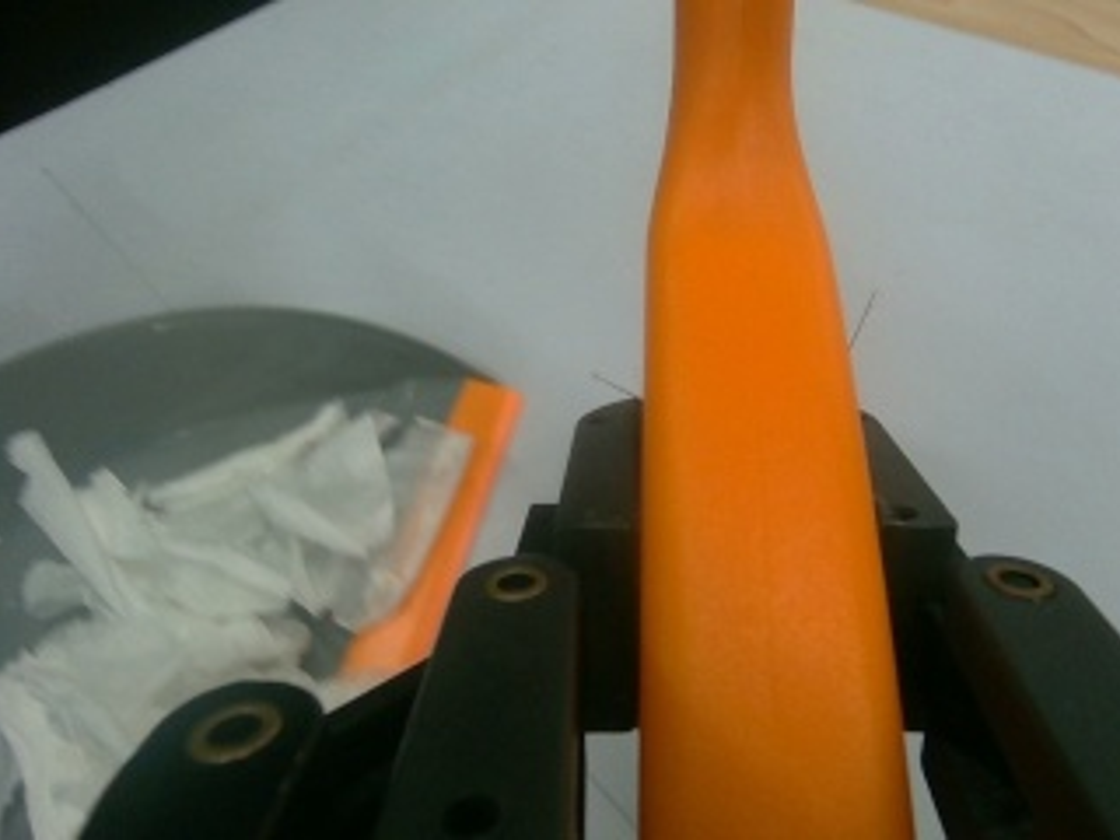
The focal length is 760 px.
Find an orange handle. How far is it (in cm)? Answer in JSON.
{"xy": [771, 708], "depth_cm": 6.6}
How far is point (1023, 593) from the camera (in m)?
0.070
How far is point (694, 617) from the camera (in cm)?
7.1
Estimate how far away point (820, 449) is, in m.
0.080
